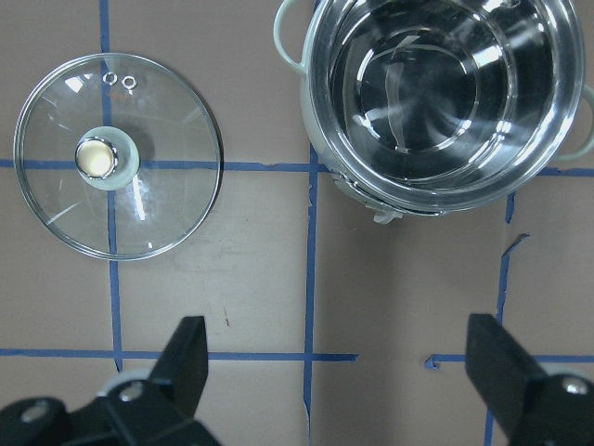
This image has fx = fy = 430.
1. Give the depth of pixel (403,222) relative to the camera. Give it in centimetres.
Somewhere near 52.0 centimetres.
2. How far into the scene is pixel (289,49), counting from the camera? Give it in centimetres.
Looks like 49.2 centimetres.
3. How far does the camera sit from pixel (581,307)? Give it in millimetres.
Pixel (581,307) sits about 539 millimetres away.
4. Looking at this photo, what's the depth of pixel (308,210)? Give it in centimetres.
51.7 centimetres or so.
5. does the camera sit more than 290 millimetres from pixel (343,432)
Yes.
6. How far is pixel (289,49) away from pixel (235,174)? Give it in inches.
Straight line: 6.1 inches.
